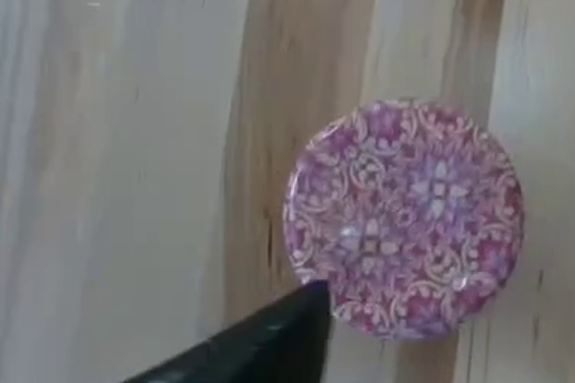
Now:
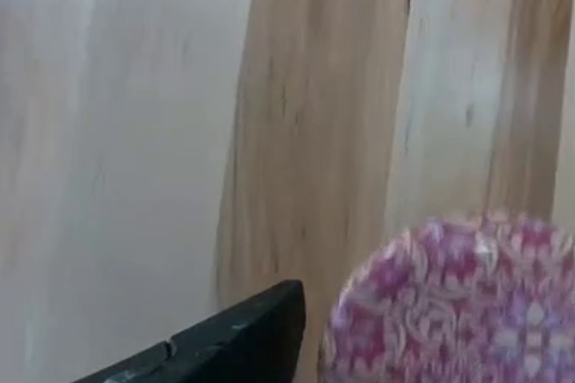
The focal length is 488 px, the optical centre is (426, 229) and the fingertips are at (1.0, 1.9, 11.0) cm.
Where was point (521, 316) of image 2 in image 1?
[431, 171]
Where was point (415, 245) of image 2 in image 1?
[359, 116]
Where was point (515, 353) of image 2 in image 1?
[426, 199]
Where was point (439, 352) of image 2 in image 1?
[371, 195]
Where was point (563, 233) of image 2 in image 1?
[467, 117]
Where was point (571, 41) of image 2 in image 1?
out of view
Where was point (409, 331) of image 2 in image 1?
[351, 178]
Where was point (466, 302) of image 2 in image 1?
[393, 159]
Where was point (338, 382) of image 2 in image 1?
[298, 210]
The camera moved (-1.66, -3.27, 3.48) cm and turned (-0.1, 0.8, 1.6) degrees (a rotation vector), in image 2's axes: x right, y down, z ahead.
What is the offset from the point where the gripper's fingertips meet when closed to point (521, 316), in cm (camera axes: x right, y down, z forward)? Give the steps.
Same point in image 1: (431, 171)
Lens distortion: small
With the camera's turn undone = (431, 171) rotated by (0.1, -0.8, -1.6) degrees = (423, 170)
Disparity in y = 170 − 316 = -146 px
Pixels from centre = 170 − 229 = -59 px
Depth = (focal length × move down − pixels from centre × move ahead) ÷ disparity = (488 × (-3.27) − (-59) × 3.48) ÷ (-146) = (-1595.76 − (-205.32)) ÷ (-146) = -1390.44 ÷ (-146) = 9.5 cm
Right of the camera = (x − centre x) × depth ÷ focal length = (521 − 426) × 9.5 ÷ 488 = 1.8 cm
Down from the camera = (y − centre y) × depth ÷ focal length = (316 − 229) × 9.5 ÷ 488 = 1.7 cm
Offset = (right, down, depth) − fingertips = (1.8, 1.7, 9.5) − (1.0, 1.9, 11.0) = (0.8, -0.2, -1.5) cm
Would the fingertips close on that exact spot? yes
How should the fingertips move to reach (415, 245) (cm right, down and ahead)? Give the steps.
Same point in image 1: (359, 116)
Lens distortion: small
With the camera's turn undone = (359, 116) rotated by (0.1, -0.8, -1.6) degrees = (349, 117)
Disparity in y = 117 − 245 = -128 px
Pixels from centre = 117 − 229 = -112 px
Depth = (focal length × move down − pixels from centre × move ahead) ÷ disparity = (488 × (-3.27) − (-112) × 3.48) ÷ (-128) = (-1595.76 − (-389.76)) ÷ (-128) = -1206 ÷ (-128) = 9.4 cm
Right of the camera = (x − centre x) × depth ÷ focal length = (415 − 426) × 9.4 ÷ 488 = -0.2 cm
Down from the camera = (y − centre y) × depth ÷ focal length = (245 − 229) × 9.4 ÷ 488 = 0.3 cm
Offset = (right, down, depth) − fingertips = (-0.2, 0.3, 9.4) − (1.0, 1.9, 11.0) = (-1.2, -1.6, -1.6) cm
Would the fingertips close on that exact spot? no
